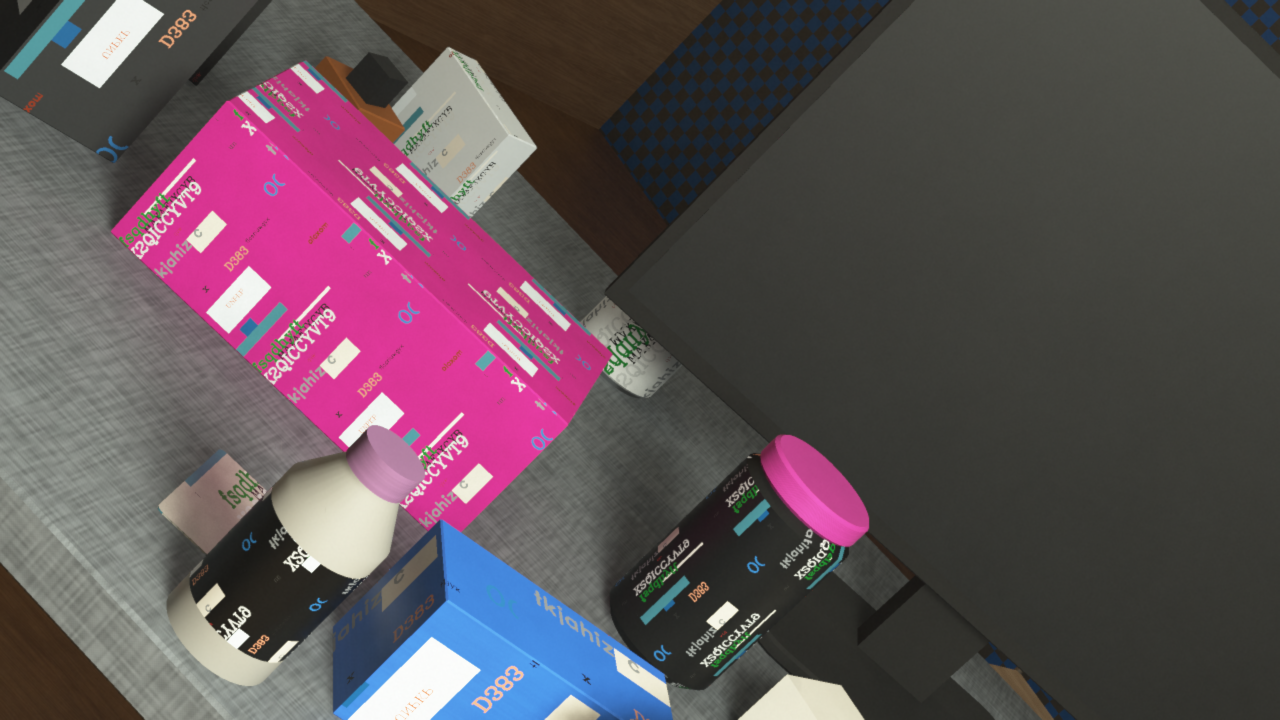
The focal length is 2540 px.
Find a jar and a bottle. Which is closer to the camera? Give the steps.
Jar: at (738, 563), depth ≈ 130.0 cm
Bottle: at (294, 557), depth ≈ 99.3 cm
Depths: 99.3 < 130.0
Answer: bottle
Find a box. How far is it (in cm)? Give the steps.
Location: (364, 291)
Opposite edges: (196, 135), (536, 456)
Apparent size = √((536 − 196)² + (456 − 135)²) = 468 px
Physical size ≈ 22.5 cm
Depth = focal length × physical size ÷ apparent size = 2540 × 22.5 ÷ 468 = 122.1 cm
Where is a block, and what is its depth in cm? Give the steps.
Location: (376, 80)
Opposite edges: (358, 63), (394, 96)
Apparent size = √((394 − 358)² + (96 − 63)²) = 49 px
Physical size ≈ 3.0 cm
Depth = focal length × physical size ÷ apparent size = 2540 × 3.0 ÷ 49 = 155.5 cm
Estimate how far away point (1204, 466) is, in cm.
149.2
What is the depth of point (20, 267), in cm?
114.5
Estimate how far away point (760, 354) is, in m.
1.490
